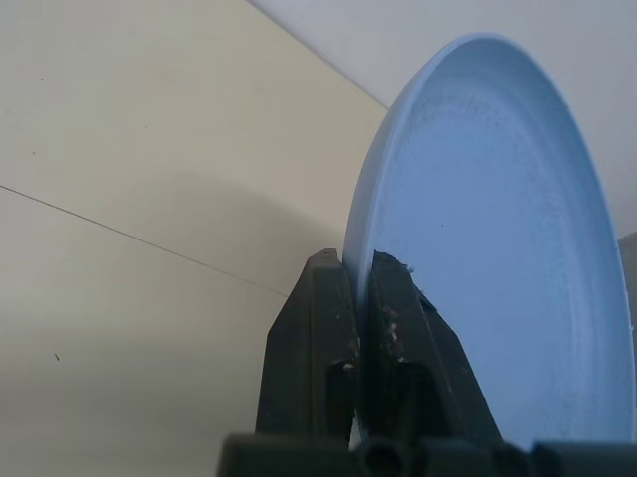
Tell me how far into the scene the point at (455, 353) sits, measured from the camera. Roughly is fine. Spell it out.
Answer:
sixty-eight millimetres
Tell me how far into the scene the point at (166, 282) sits, measured from the camera. Roughly is fine. Spell it out.
Answer:
two hundred thirty-four millimetres
Tell me how far into the scene the point at (480, 97) sits, measured from the camera. Roughly is fine. Spell it out.
Answer:
one hundred fifty-seven millimetres
Tell me how far into the scene the point at (607, 43) sits, measured from the camera. Roughly is fine. Spell it out.
Answer:
four hundred thirty-two millimetres
Tell me how far into the scene the point at (509, 240) sits, measured from the camera. Roughly is fine. Spell it out.
Answer:
one hundred sixty-nine millimetres
Tell me how far into the scene the point at (342, 355) sits, measured from the camera. Roughly is fine. Spell it out.
Answer:
sixty-two millimetres
